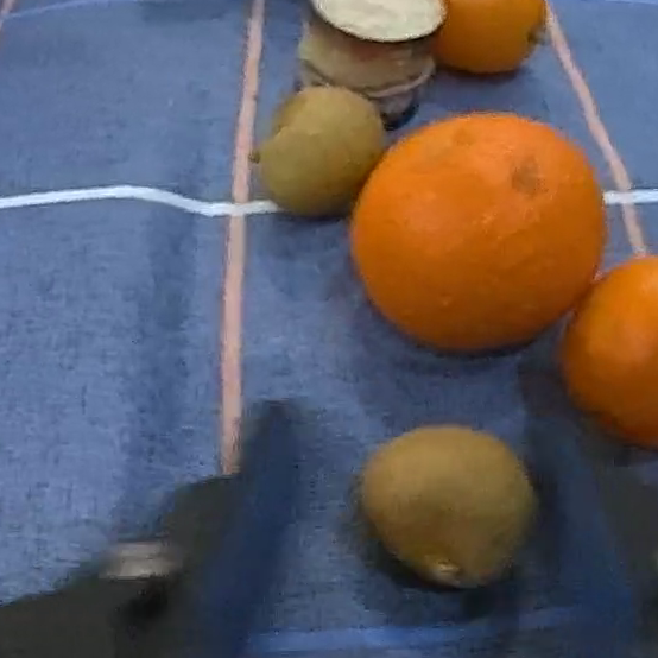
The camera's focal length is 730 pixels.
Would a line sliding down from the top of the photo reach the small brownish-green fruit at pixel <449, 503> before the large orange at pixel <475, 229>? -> No
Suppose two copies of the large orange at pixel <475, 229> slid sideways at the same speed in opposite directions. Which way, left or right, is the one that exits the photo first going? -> Right
